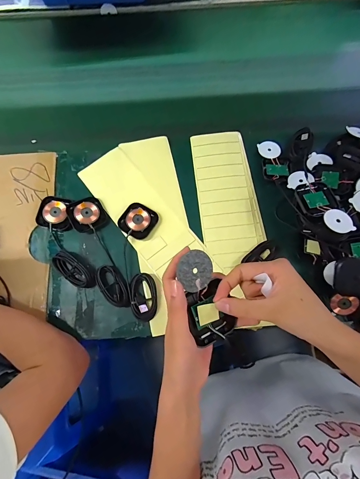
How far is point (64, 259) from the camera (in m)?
0.444
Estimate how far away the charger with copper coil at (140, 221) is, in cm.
46.7
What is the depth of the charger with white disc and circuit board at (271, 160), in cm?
49.2
